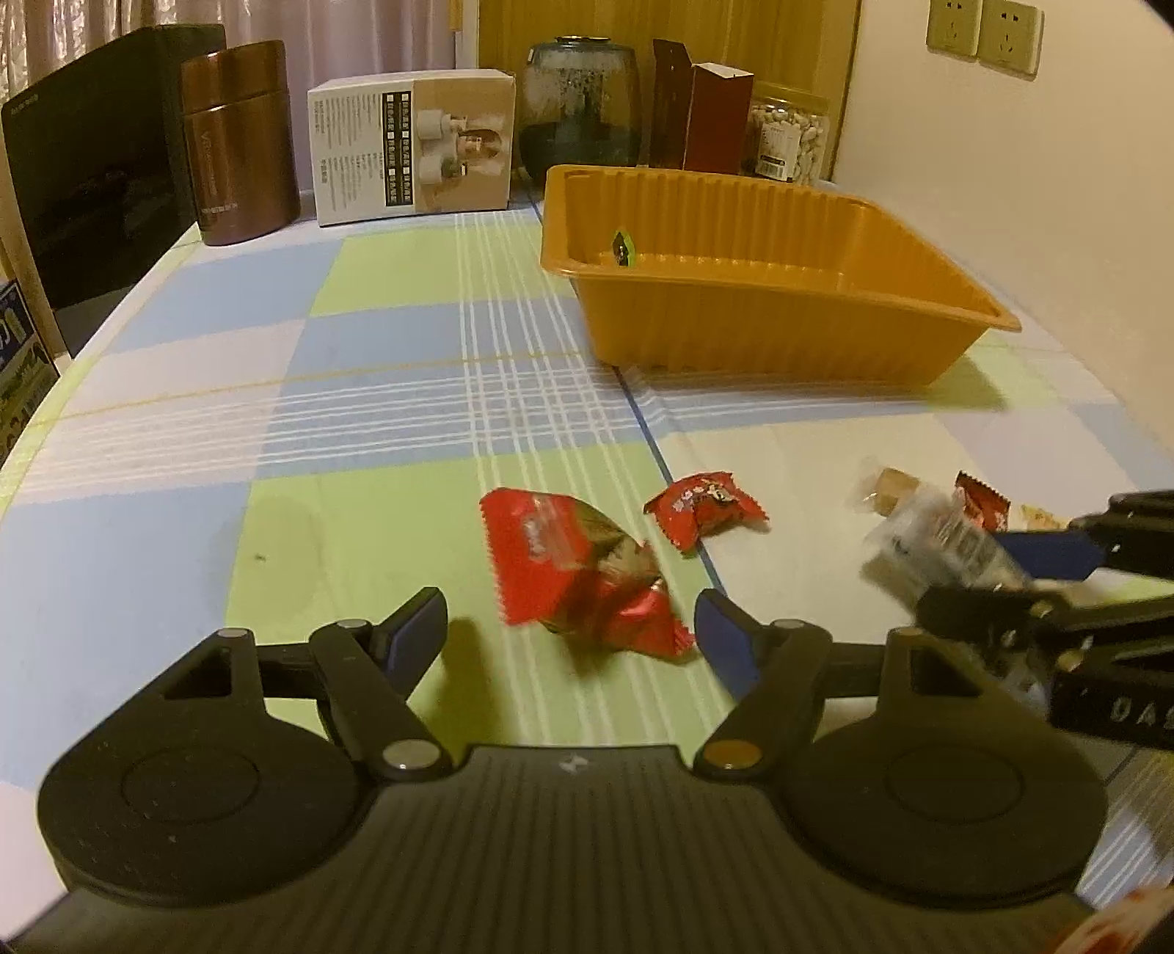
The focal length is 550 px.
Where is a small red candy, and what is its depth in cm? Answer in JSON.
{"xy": [705, 505], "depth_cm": 20.1}
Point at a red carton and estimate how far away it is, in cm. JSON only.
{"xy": [705, 118], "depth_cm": 47.4}
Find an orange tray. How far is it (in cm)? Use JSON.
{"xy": [770, 346], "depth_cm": 26.4}
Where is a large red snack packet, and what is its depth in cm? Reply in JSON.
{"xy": [579, 572], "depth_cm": 14.4}
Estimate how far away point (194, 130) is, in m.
0.34
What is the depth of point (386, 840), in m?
0.04
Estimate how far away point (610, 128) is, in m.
0.47
